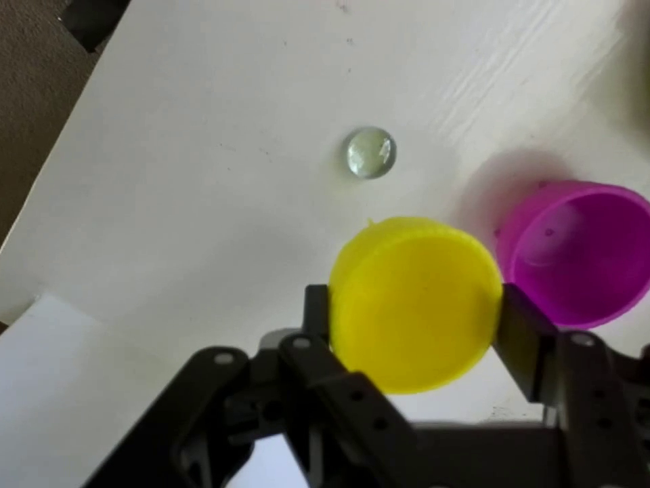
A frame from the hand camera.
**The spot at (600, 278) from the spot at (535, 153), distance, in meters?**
around 0.060 meters

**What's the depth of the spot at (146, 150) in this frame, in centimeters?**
around 20.3 centimeters

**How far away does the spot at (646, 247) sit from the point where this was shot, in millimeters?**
around 197 millimeters

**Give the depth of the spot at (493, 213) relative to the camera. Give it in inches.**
around 8.7 inches

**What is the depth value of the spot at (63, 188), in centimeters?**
around 20.8 centimeters

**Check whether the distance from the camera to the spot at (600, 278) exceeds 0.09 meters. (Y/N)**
Y

